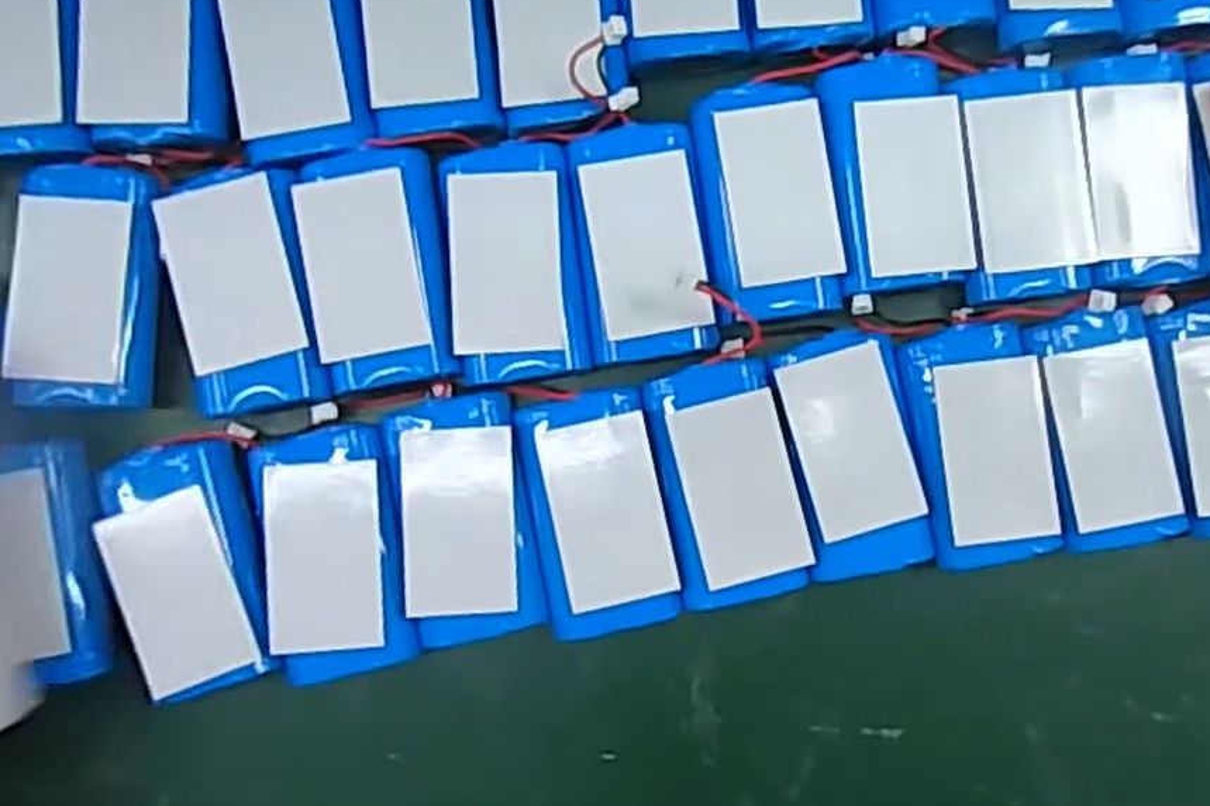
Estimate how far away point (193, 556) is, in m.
0.29
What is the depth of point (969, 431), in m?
0.30
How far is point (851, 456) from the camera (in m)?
0.30
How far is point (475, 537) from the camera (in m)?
0.29
